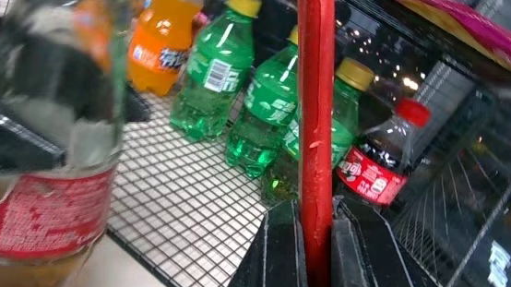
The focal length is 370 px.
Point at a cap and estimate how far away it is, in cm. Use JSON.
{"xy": [350, 71], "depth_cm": 31.0}
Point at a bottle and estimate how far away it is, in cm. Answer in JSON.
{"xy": [221, 56], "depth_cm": 34.4}
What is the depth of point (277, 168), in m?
0.35
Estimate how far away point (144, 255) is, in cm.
24.2
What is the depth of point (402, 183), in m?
0.33
